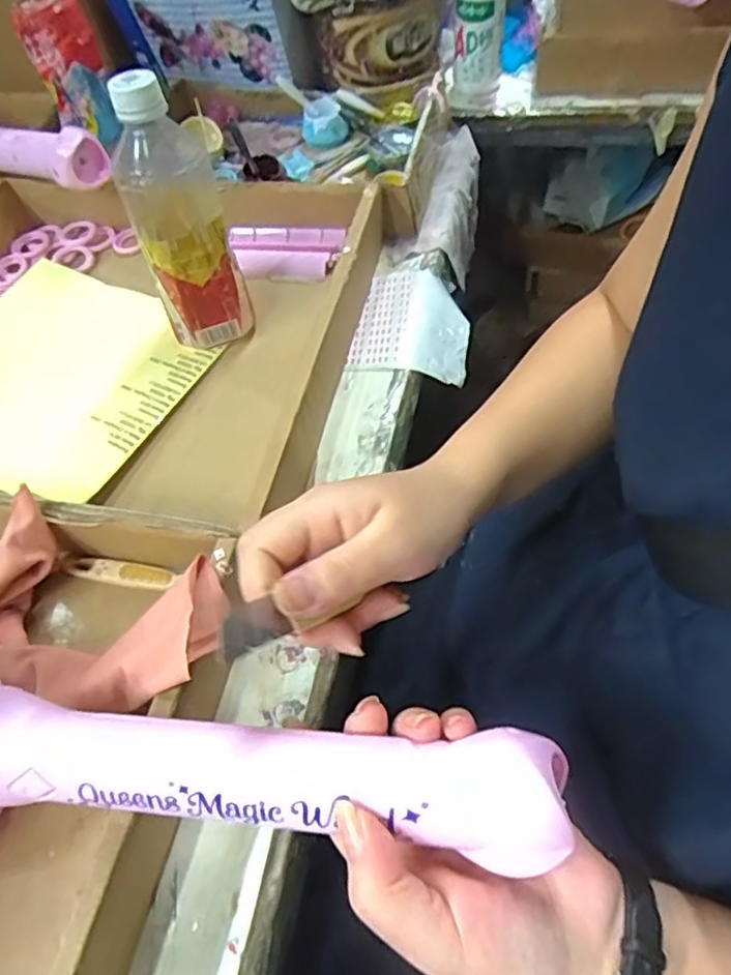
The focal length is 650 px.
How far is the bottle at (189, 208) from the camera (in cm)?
46.0
